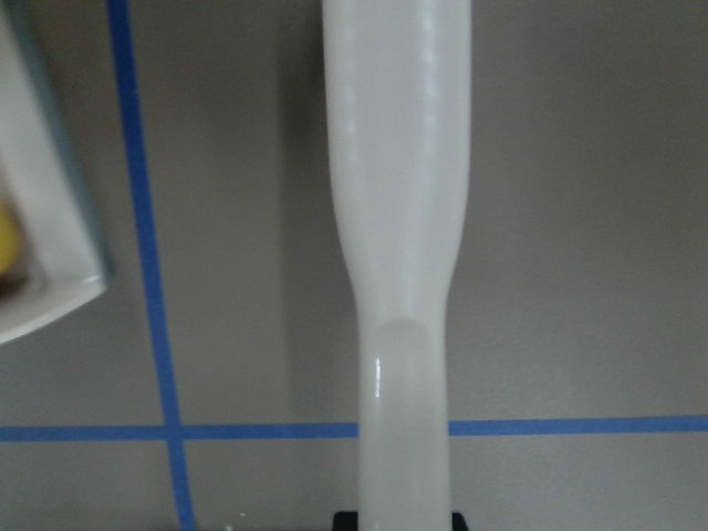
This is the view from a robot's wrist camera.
> I need to know which is nearer the camera, pixel (x=238, y=53) or pixel (x=291, y=319).
Pixel (x=238, y=53)
> Estimate how far from the lens pixel (x=187, y=85) is. Give it in inches. No need to be exact.
Around 10 inches
> Can you tell me whether pixel (x=561, y=512) or pixel (x=623, y=65) is closer to the camera?
Pixel (x=623, y=65)
> Give an estimate of the distance between pixel (x=238, y=53) and pixel (x=291, y=319). Give it in inches. No need to be exact.
Around 5 inches
> Give me the depth of pixel (x=591, y=64). Give it in inches. No need to be exact.
Around 9 inches
> Tell me the distance from the viewpoint to pixel (x=553, y=181). Give it in inches. No need to be exact.
Around 10 inches
